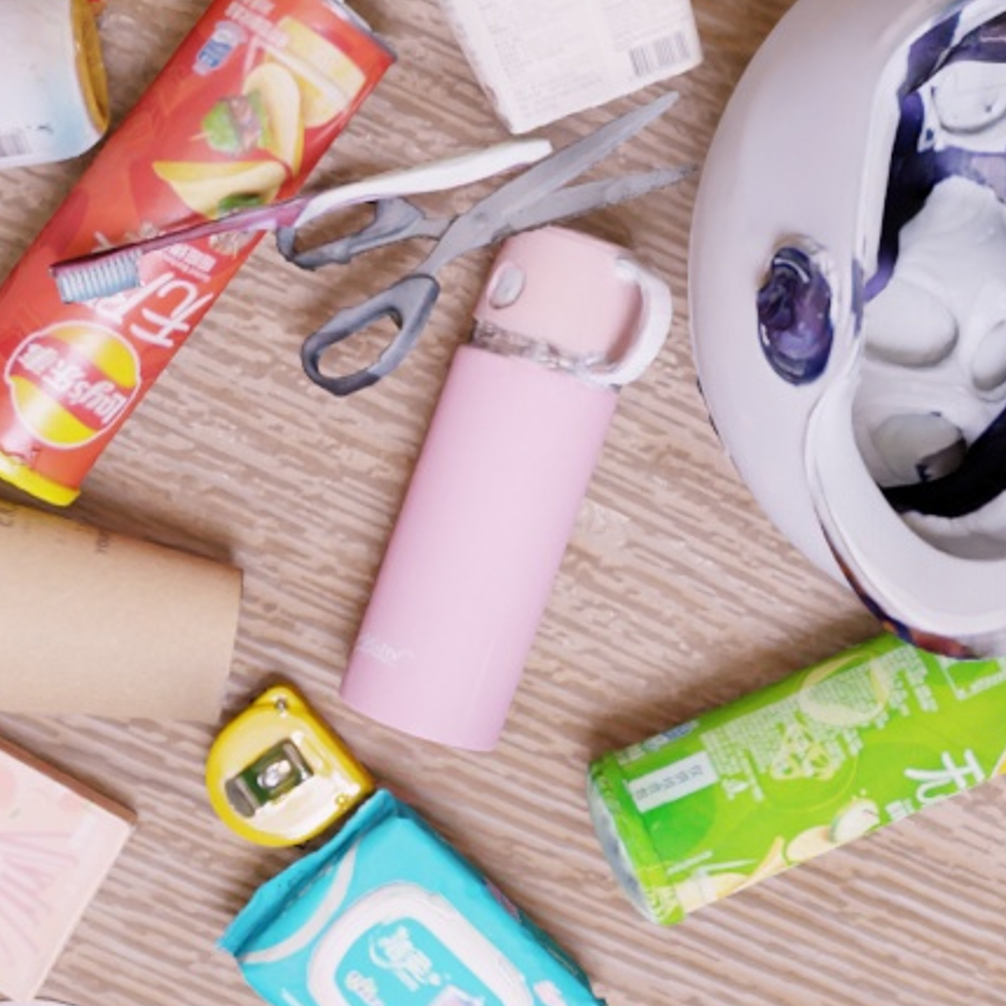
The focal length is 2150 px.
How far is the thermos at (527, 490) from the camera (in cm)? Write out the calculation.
Opposite edges: (600, 237), (396, 731)
True size across the line of sight ≈ 20.3 cm
Apparent size = √((600 - 396)² + (731 - 237)²) = 534 px
Distance = focal length · true size / apparent size = 2150 · 20.3 / 534 = 81.7 cm
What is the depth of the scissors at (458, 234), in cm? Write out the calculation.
Opposite edges: (278, 245), (675, 102)
True size across the line of sight ≈ 15.7 cm
Apparent size = √((675 - 278)² + (245 - 102)²) = 422 px
Distance = focal length · true size / apparent size = 2150 · 15.7 / 422 = 80.0 cm
